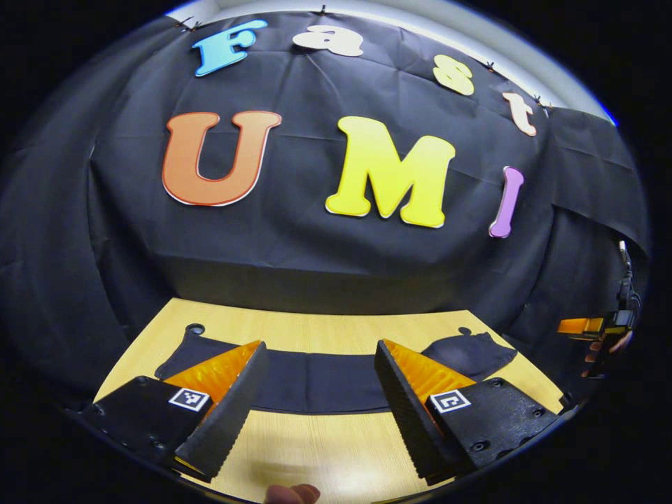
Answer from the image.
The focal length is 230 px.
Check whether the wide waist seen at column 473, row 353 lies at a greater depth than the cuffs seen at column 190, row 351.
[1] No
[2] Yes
2

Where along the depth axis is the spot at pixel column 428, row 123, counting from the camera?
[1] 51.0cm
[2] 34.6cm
1

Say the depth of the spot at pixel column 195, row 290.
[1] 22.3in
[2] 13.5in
1

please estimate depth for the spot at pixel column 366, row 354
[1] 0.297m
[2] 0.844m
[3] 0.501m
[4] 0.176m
3

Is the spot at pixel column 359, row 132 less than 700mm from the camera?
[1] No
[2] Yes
2

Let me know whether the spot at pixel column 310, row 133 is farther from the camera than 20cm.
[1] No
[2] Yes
2

